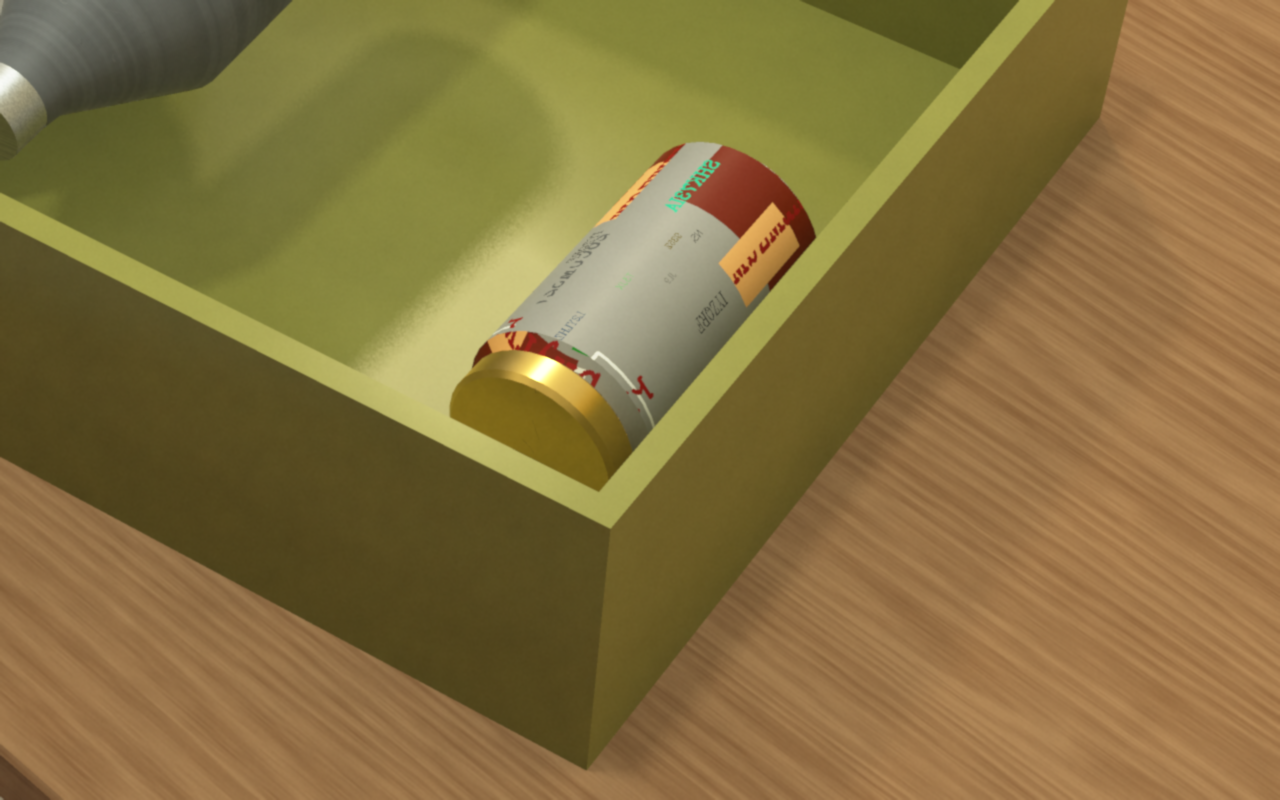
Input: Tell me how far into the scene the jar @ column 635, row 312 sits, measured from the camera. No need to be exact.
Output: About 1.02m.
Input: Relative to pixel column 177, row 355, how far back does pixel column 700, row 103 sit? No need to be exact.
Output: About 0.25m.
Input: Give me the range from the camera to pixel column 220, row 297. No need to be exact.
Output: About 1.11m.
Input: Camera distance of pixel column 1117, row 710? No need to be exact.
Output: About 1.01m.
Input: What's the depth to pixel column 606, row 226? No need to be exact.
Output: About 1.06m.
Input: Pixel column 276, row 1 is how far from the camera? No need to be exact.
Output: About 1.05m.
